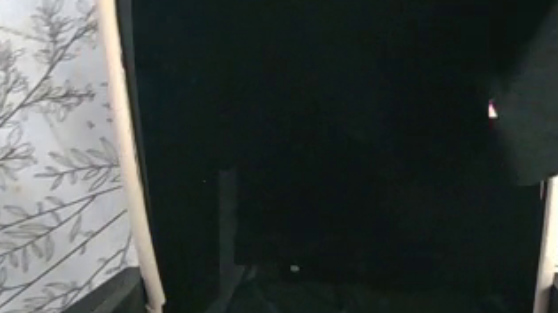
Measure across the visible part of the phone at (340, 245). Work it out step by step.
Actual size ~ 7.1 cm
Edge pixels: (137, 245), (551, 245)
Size in the image = 551 - 137 = 414 px
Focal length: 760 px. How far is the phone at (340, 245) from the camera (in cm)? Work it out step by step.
Distance from the camera = focal length * actual size / size in the image = 760 * 7.1 / 414 = 13.0 cm
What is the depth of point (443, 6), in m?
0.12
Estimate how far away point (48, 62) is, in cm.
24.2
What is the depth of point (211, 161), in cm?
12.5
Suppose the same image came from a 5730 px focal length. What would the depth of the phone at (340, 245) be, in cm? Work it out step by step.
Distance from the camera = focal length * actual size / size in the image = 5730 * 7.1 / 414 = 98.3 cm
